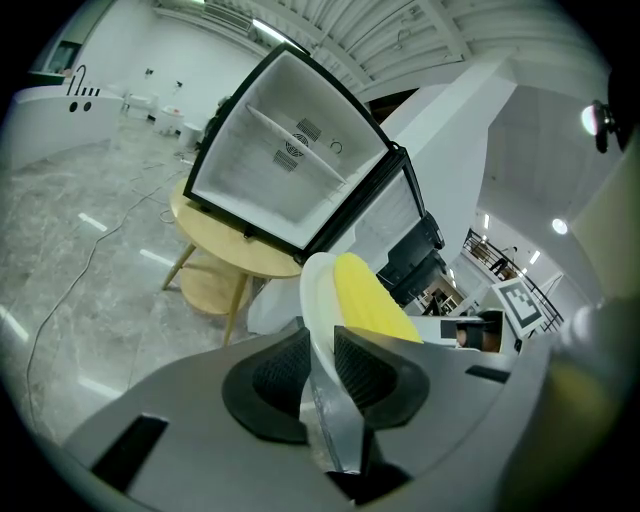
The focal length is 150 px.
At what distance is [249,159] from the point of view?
0.459m

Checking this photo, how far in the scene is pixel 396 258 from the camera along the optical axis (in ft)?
3.419

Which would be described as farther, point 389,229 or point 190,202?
point 389,229

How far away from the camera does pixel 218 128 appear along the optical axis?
0.246m

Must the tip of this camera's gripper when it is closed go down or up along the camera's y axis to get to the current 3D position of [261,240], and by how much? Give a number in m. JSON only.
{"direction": "up", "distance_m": 0.102}

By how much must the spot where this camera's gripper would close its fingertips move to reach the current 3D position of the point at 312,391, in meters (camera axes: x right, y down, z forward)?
(-0.049, 0.607, 0.481)

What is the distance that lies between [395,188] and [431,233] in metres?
0.792

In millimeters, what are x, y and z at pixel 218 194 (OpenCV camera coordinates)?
(-298, -179, 377)

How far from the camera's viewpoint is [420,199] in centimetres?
51.5

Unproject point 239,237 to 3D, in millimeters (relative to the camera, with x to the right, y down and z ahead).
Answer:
(-234, -52, 405)

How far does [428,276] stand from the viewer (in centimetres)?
156.0

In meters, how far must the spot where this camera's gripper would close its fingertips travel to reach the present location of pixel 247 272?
0.301

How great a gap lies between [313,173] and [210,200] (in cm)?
38.0

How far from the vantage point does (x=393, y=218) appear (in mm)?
545

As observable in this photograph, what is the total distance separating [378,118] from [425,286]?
2848mm

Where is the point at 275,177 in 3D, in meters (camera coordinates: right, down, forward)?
(-0.172, -0.296, 0.525)

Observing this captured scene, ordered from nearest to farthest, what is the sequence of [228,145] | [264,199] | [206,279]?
[228,145]
[264,199]
[206,279]

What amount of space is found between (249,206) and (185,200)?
0.196 m

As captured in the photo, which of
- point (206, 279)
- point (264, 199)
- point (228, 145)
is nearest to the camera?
point (228, 145)

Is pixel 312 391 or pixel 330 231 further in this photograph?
pixel 312 391

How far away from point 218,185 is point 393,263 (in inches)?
44.20

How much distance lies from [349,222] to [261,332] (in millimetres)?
926

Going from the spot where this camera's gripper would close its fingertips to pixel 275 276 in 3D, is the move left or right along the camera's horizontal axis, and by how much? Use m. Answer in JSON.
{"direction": "left", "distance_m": 0.131}

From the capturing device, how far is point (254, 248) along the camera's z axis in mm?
418

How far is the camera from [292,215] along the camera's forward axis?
61.8 cm

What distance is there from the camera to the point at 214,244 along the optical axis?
32.1 centimetres

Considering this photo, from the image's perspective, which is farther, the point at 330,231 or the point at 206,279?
the point at 206,279
